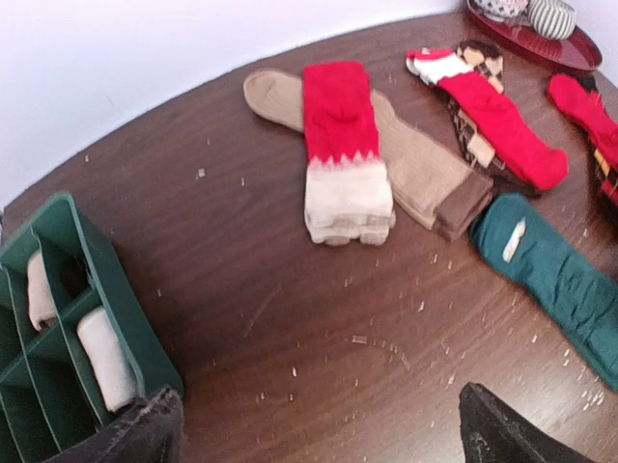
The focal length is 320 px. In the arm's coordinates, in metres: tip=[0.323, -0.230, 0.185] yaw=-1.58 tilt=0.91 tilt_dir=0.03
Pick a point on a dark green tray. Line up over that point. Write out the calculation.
Dark green tray: pixel (58, 242)
Spot straight below the gripper: (334, 400)
Gap right in the image ≈ -0.293 m
Gap up in the image ≈ 0.127 m
Image right, in the arm's axes = (cos(yaw), sin(yaw)) = (cos(-1.58), sin(-1.58)) = (-0.009, -1.000)
Image up, in the arm's axes = (-sin(yaw), cos(yaw)) = (1.000, -0.009)
Move = gap right × image right + gap up × image up = -0.293 × (-0.009, -1.000) + 0.127 × (1.000, -0.009) = (0.130, 0.292) m
Goal = tip + move = (0.323, -0.230) + (0.130, 0.292) = (0.453, 0.062) m
Distance to move = √(0.130² + 0.292²) = 0.320 m
Lined up before the move (within 0.02 m)? 0.320 ≥ 0.02, so no
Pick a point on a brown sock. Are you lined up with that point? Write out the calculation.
Brown sock: pixel (425, 174)
Spot straight below the gripper: (334, 400)
Gap right in the image ≈ 0.096 m
Gap up in the image ≈ 0.207 m
Image right, in the arm's axes = (cos(yaw), sin(yaw)) = (cos(-1.58), sin(-1.58)) = (-0.009, -1.000)
Image up, in the arm's axes = (-sin(yaw), cos(yaw)) = (1.000, -0.009)
Move = gap right × image right + gap up × image up = 0.096 × (-0.009, -1.000) + 0.207 × (1.000, -0.009) = (0.206, -0.098) m
Goal = tip + move = (0.323, -0.230) + (0.206, -0.098) = (0.529, -0.328) m
Distance to move = √(0.206² + (-0.098)²) = 0.228 m
Lined up (within 0.02 m)? 0.228 ≥ 0.02, so no
